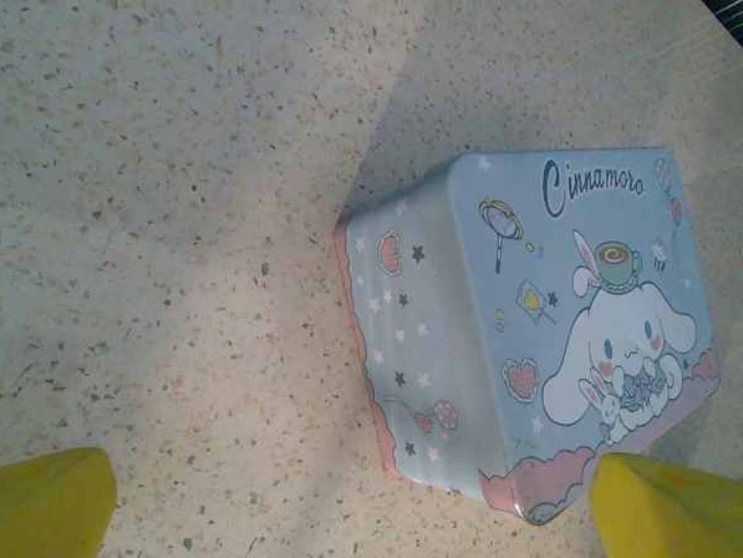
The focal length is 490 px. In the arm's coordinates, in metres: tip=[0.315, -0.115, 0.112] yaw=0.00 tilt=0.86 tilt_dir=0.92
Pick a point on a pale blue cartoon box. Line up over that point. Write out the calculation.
Pale blue cartoon box: at (525, 292)
Going straight down, the gripper lands at: (193, 431)
Offset right in the image ≈ 0.091 m
Offset up in the image ≈ 0.050 m
Image right, in the arm's axes = (cos(yaw), sin(yaw)) = (cos(0.00), sin(0.00)) = (1.000, 0.000)
Image up, in the arm's axes = (-sin(yaw), cos(yaw)) = (0.000, 1.000)
Move = offset right * image right + offset up * image up = 0.091 * (1.000, 0.000) + 0.050 * (0.000, 1.000) = (0.091, 0.050) m
Target = tip + move = (0.315, -0.115) + (0.091, 0.050) = (0.406, -0.065) m
Distance to move = sqrt(0.091^2 + 0.050^2) = 0.104 m
Lined up to begin with (within 0.02 m)? 0.104 >= 0.02, so no
